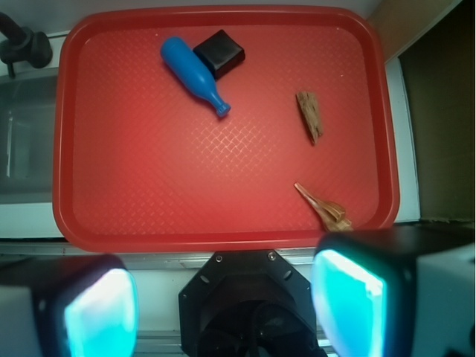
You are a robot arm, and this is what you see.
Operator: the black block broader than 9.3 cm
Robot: no
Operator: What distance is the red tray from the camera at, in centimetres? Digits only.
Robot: 29.7
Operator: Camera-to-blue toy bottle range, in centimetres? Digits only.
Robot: 28.3
